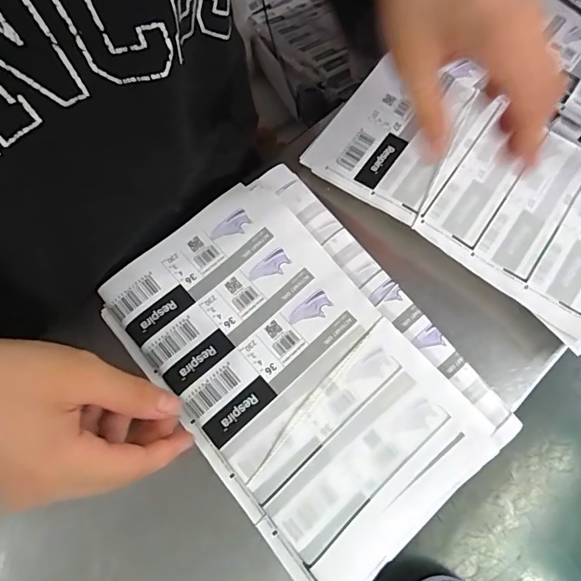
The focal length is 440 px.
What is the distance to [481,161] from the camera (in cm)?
33.8

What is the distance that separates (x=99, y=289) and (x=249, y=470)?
16.1 cm

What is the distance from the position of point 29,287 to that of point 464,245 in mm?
298

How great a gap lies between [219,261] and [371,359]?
0.423 feet

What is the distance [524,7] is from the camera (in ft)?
0.704

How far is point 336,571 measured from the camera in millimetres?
265

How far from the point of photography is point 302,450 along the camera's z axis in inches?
11.22

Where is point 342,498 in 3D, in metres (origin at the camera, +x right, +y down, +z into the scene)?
(0.032, 0.129, 0.276)

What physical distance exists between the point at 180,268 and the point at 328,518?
0.192 m

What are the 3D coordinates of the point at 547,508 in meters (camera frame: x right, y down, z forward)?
(0.185, 0.156, 0.314)

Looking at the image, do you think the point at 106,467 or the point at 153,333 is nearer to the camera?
the point at 106,467

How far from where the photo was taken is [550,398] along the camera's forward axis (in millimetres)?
335

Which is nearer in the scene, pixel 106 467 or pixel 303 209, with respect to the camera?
pixel 106 467

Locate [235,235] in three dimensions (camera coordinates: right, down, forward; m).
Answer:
(-0.041, -0.041, 0.326)

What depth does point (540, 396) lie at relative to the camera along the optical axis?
13.15 inches

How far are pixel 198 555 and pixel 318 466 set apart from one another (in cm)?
9.2

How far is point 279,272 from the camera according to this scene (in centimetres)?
31.7

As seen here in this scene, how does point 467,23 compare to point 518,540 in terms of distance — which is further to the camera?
point 518,540

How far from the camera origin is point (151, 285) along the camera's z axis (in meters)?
0.314

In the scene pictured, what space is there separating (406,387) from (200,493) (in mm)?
149

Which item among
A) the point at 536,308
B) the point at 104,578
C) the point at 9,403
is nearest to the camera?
the point at 9,403

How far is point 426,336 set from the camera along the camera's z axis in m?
0.307

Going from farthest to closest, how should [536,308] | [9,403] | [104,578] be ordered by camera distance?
[536,308] > [104,578] > [9,403]
